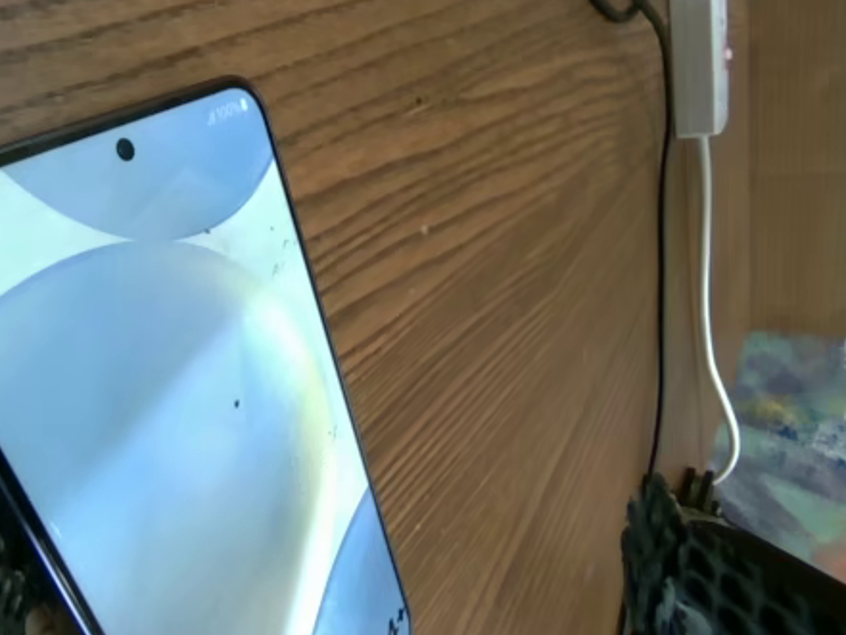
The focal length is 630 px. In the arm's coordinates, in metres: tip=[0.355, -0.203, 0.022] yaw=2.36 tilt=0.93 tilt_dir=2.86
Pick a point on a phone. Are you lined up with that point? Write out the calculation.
Phone: pixel (89, 258)
Where the gripper would land if it went straight down: (206, 469)
Offset right in the picture ≈ -0.023 m
Offset up in the picture ≈ 0.039 m
Picture right, in the arm's axes = (cos(yaw), sin(yaw)) = (cos(2.36), sin(2.36)) = (-0.710, 0.704)
Picture up, in the arm's axes = (-sin(yaw), cos(yaw)) = (-0.704, -0.710)
Move = offset right * picture right + offset up * picture up = -0.023 * (-0.710, 0.704) + 0.039 * (-0.704, -0.710) = (-0.011, -0.044) m
Target = tip + move = (0.355, -0.203) + (-0.011, -0.044) = (0.344, -0.247) m
Distance to move = sqrt((-0.011)^2 + (-0.044)^2) = 0.045 m
Lined up (within 0.02 m)? 0.045 >= 0.02, so no
